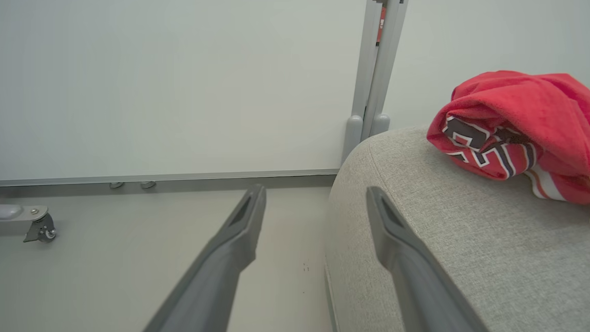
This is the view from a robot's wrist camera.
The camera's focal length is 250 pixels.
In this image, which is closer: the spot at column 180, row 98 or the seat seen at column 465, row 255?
Going with the seat seen at column 465, row 255.
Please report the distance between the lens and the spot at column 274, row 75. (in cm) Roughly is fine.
I'd estimate 58 cm.
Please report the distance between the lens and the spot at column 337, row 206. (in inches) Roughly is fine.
14 in from the camera.
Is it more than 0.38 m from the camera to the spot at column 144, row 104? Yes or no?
Yes
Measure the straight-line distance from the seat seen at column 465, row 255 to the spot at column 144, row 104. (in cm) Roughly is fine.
Estimated: 67 cm.
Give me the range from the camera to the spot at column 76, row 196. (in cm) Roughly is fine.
77 cm or so.
